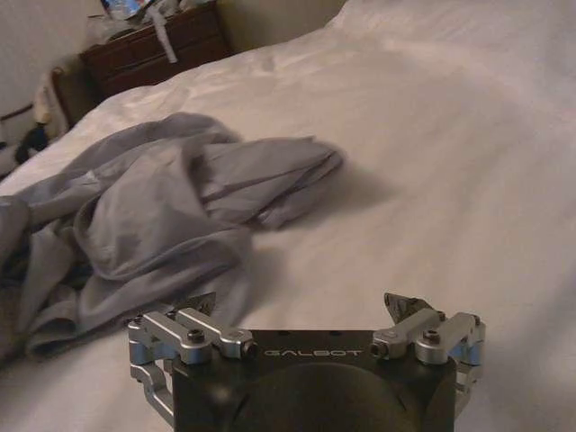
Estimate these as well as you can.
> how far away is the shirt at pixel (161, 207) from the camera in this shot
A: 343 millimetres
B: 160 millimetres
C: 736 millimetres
A
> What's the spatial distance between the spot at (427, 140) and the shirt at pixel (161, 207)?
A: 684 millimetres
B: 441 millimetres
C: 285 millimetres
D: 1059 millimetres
C
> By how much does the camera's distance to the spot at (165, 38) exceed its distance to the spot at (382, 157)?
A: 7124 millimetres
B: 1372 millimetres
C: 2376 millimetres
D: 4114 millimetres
C
